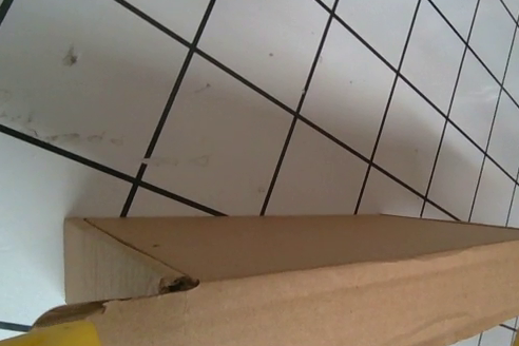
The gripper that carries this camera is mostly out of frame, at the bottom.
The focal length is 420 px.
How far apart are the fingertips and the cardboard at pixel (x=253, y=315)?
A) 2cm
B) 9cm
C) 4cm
C) 4cm

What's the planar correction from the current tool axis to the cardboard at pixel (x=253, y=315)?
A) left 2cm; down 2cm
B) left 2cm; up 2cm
A) left 2cm; down 2cm

